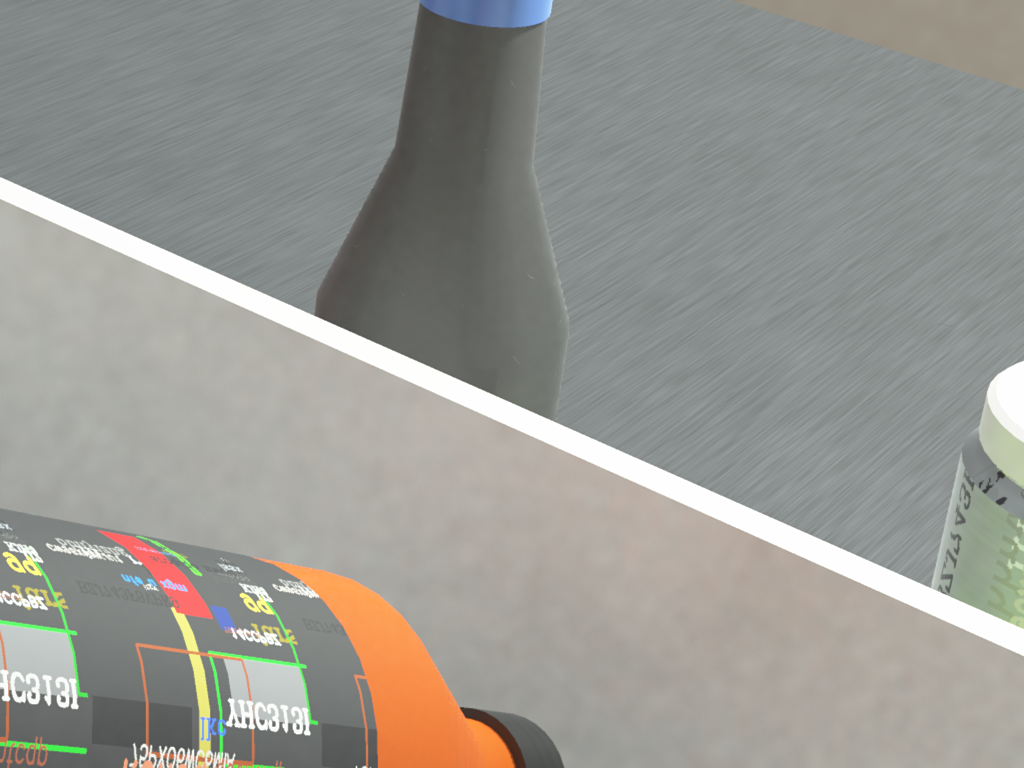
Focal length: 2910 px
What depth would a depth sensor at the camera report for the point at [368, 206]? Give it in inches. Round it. 26
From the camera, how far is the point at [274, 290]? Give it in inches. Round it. 40
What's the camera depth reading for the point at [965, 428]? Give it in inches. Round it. 39
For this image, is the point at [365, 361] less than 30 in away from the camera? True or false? True.
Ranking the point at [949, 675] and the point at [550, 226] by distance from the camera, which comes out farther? point at [550, 226]
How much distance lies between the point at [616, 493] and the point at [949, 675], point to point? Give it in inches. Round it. 3
